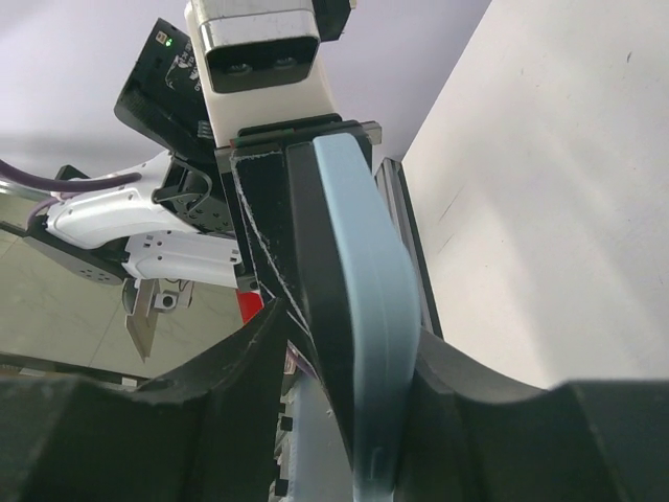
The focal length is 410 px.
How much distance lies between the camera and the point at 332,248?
0.287 feet

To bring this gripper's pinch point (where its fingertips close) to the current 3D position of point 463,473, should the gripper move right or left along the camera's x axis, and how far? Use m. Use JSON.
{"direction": "right", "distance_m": 0.020}

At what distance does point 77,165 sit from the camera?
2.513 feet

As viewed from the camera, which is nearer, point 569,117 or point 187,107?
point 187,107

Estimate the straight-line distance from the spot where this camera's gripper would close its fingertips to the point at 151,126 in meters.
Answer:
0.16

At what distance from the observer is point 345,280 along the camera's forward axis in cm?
8.0

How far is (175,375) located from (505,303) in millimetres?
311

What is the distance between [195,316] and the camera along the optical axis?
2.69 metres

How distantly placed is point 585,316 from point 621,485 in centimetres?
27.3

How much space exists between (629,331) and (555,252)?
3.23 inches

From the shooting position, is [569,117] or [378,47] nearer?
[569,117]

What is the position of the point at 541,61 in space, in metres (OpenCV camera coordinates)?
(0.193, -0.182, 0.377)

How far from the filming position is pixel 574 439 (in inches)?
1.28

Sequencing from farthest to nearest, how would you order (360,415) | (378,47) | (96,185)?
1. (378,47)
2. (96,185)
3. (360,415)

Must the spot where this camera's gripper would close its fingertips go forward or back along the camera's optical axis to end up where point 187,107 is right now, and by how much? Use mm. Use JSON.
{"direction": "forward", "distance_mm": 76}

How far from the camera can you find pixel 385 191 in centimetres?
69.9

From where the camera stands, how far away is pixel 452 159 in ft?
1.64

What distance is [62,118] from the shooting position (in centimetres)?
69.8

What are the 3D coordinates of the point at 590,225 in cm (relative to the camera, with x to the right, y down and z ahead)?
(17.4, -2.1, 27.7)

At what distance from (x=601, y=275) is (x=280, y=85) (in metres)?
0.23

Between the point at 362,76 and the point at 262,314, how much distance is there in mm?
620

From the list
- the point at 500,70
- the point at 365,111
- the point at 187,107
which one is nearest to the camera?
the point at 187,107

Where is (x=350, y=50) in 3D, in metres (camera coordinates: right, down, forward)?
(0.023, -0.320, 0.631)

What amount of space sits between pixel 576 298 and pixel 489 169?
0.601 ft

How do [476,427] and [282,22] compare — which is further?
[282,22]

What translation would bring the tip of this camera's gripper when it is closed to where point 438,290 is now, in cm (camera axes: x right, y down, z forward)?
(11.4, 1.9, 29.6)

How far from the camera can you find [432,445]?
0.215 ft
